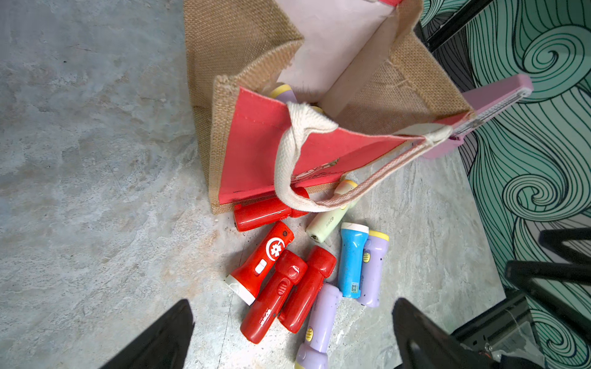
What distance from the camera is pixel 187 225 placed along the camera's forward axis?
0.30 meters

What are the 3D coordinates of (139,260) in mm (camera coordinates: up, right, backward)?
(-91, -203, -276)

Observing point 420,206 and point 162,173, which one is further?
point 420,206

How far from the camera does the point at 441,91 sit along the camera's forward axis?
0.21m

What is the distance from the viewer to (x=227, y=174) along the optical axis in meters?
0.23

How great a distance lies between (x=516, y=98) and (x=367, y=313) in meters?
0.47

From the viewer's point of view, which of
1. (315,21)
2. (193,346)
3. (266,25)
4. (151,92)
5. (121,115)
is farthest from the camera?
(151,92)

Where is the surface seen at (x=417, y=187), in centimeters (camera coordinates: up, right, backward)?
(0.2, 30.3, -49.8)

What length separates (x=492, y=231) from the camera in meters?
0.61

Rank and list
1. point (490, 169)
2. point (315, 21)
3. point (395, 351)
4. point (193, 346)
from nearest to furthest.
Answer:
1. point (315, 21)
2. point (193, 346)
3. point (395, 351)
4. point (490, 169)

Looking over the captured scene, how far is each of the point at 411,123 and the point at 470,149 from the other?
0.57 meters

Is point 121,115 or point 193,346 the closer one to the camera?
point 193,346

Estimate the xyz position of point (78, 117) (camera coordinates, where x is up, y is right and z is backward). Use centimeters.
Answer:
(9.2, -29.4, -28.6)

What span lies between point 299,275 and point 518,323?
2.076 ft

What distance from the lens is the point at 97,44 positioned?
1.031 ft

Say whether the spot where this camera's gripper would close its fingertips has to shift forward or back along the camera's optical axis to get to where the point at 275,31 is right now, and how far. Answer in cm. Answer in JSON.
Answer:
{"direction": "forward", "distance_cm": 6.9}

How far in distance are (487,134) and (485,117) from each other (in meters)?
0.24

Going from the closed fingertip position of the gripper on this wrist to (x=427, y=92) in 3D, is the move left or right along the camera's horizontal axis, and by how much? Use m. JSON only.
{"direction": "right", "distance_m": 0.147}

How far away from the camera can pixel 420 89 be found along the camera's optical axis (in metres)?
0.23

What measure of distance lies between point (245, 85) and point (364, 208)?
0.36m

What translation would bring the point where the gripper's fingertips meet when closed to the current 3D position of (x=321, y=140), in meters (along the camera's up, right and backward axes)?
(0.084, 0.023, -0.062)

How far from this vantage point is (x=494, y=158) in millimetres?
589

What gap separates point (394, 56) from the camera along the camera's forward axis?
22.5 cm

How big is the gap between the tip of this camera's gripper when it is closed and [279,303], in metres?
0.22

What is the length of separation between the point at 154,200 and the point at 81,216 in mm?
82

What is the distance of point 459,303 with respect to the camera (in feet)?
1.52

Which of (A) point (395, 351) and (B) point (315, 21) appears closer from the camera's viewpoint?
(B) point (315, 21)
